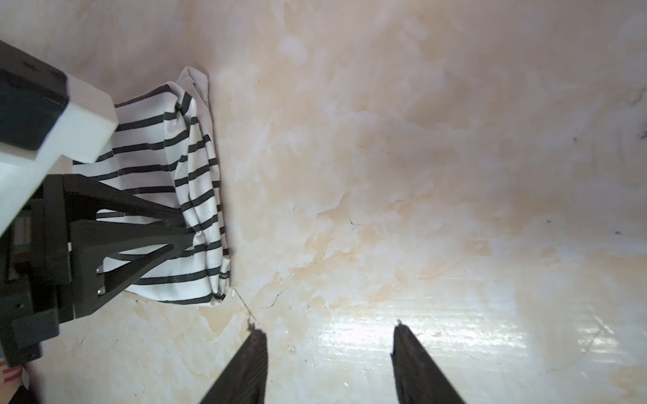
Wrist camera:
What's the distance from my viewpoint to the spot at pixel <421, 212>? Roughly 15 centimeters
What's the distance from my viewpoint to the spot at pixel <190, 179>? Roughly 22 centimeters
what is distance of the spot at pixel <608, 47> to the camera Roughly 11 centimeters
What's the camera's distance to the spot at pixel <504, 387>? Roughly 14 centimeters
